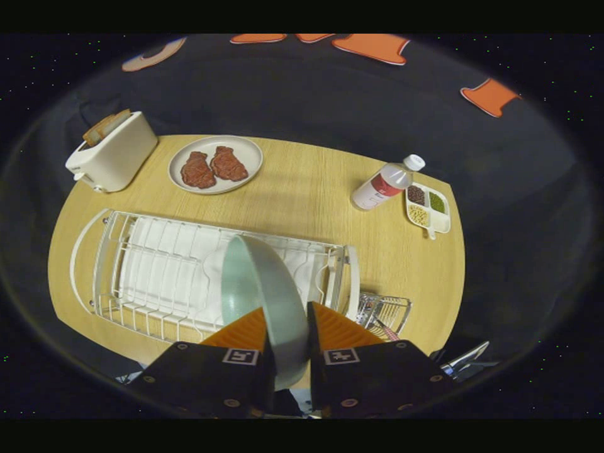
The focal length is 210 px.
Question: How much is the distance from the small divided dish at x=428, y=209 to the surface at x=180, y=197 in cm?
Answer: 57.5

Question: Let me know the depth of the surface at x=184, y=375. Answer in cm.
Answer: 4.7

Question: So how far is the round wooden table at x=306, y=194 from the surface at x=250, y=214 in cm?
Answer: 12.2

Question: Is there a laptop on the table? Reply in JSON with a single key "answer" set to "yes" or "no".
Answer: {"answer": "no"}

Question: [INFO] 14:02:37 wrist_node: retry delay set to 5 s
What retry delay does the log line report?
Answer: The log line reports a retry delay of 5 s.

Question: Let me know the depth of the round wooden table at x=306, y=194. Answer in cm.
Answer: 41.3

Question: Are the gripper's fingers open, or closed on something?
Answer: The gripper is closed on a pale green dish.

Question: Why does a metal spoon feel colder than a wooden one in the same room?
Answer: Metal conducts heat away from your hand faster than wood does.

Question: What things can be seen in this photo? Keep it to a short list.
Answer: Toaster, plate of meat, bottle, divided dish, dish rack, green bowl, table

